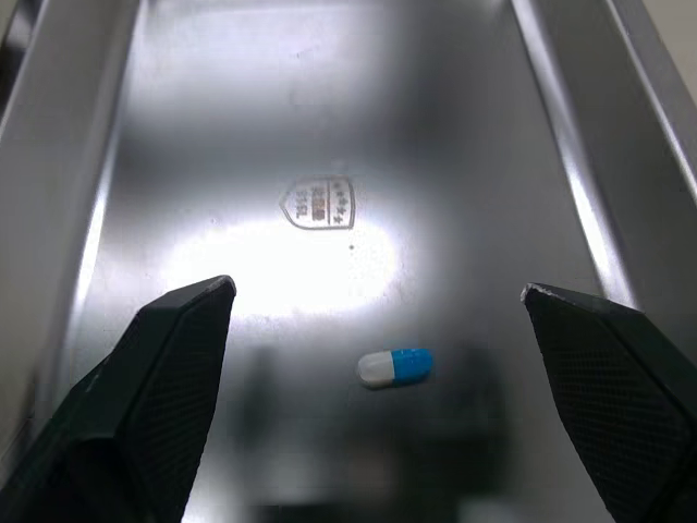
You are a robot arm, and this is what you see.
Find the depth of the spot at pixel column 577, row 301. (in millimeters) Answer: 82 mm
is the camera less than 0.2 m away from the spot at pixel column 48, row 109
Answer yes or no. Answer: Yes
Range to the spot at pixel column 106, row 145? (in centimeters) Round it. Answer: 15 cm
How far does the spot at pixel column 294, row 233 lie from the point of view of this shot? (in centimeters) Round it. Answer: 14 cm
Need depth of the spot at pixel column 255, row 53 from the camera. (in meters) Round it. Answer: 0.17 m
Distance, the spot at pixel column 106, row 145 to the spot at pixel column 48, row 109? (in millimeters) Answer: 19 mm
